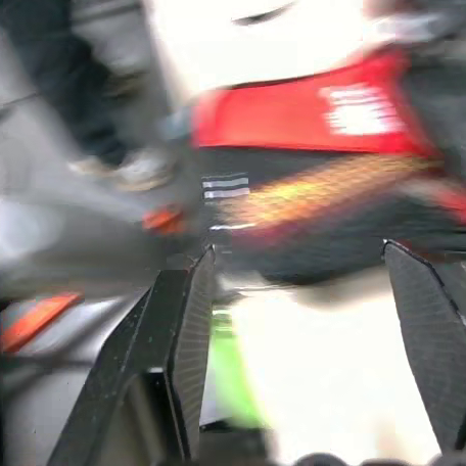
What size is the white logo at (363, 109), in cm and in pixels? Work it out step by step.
Physical size: about 3.6 cm
Edges: (325, 114), (393, 106)
Size in the image = sqrt((393 - 325)^2 + (114 - 106)^2) = 68 px
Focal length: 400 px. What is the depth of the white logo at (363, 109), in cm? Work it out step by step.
Distance = focal length * physical size / size in the image = 400 * 3.6 / 68 = 21.2 cm
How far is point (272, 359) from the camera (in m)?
0.169
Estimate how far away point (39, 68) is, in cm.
86.7
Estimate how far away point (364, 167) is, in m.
0.193
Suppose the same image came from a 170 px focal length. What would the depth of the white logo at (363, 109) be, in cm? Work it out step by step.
Distance = focal length * physical size / size in the image = 170 * 3.6 / 68 = 9.0 cm
